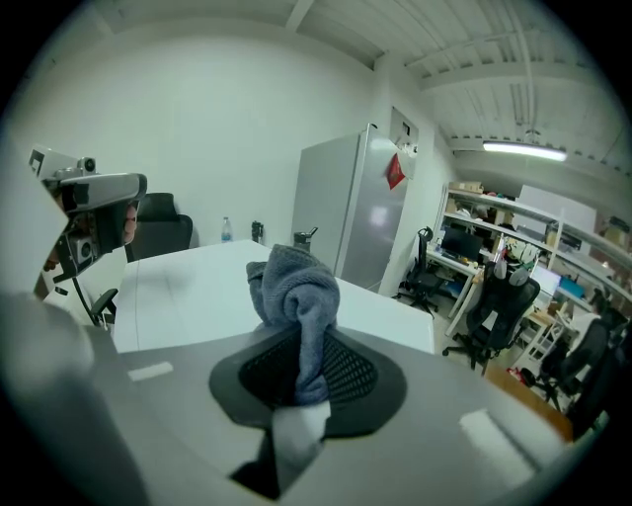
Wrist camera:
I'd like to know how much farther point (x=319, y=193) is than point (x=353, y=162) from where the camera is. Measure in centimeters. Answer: around 20.9 centimetres
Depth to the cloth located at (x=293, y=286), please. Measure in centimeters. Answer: around 10.2 centimetres
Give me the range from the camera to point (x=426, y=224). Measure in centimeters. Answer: around 202.9 centimetres
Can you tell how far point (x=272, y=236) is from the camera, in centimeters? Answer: around 114.4 centimetres
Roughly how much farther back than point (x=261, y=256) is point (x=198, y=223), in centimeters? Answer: around 56.5 centimetres
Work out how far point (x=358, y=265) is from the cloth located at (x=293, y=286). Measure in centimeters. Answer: around 71.3 centimetres
